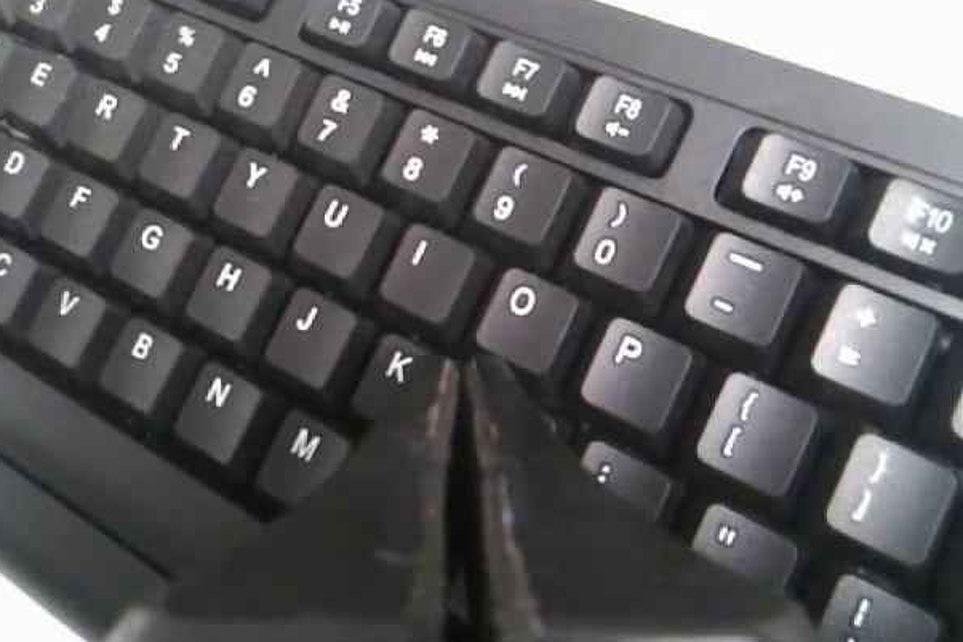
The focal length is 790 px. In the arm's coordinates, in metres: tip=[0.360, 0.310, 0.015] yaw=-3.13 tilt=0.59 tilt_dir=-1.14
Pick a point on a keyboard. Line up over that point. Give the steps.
Keyboard: at (264, 162)
Where the gripper would land: (473, 450)
Gap right in the image: about -0.042 m
Gap up in the image: about 0.051 m
Image right, in the arm's axes = (cos(yaw), sin(yaw)) = (cos(-3.13), sin(-3.13)) = (-1.000, -0.012)
Image up, in the arm's axes = (-sin(yaw), cos(yaw)) = (0.012, -1.000)
Move = gap right * image right + gap up * image up = -0.042 * (-1.000, -0.012) + 0.051 * (0.012, -1.000) = (0.043, -0.050) m
Goal = tip + move = (0.360, 0.310) + (0.043, -0.050) = (0.403, 0.260) m
Distance to move = sqrt(0.043^2 + (-0.050)^2) = 0.066 m
Lined up before the move (within 0.02 m)? 0.066 >= 0.02, so no
